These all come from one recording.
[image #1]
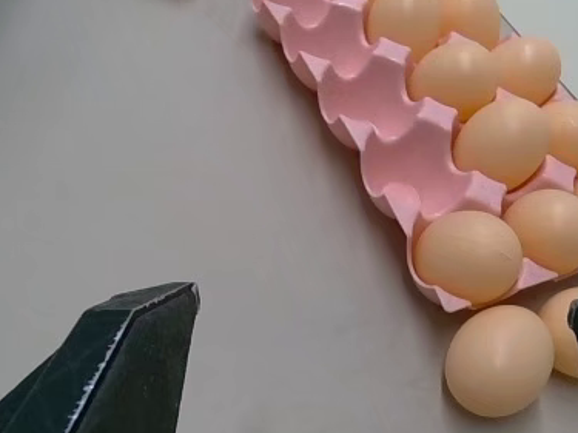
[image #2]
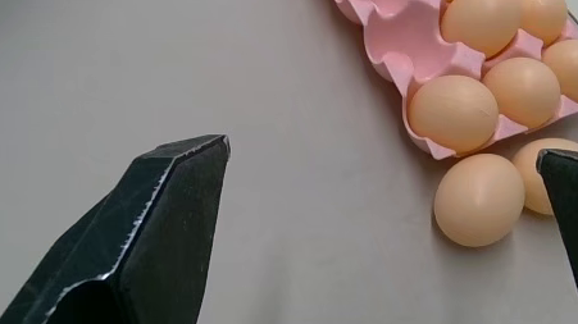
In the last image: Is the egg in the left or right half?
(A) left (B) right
B
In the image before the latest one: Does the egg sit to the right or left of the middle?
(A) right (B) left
A
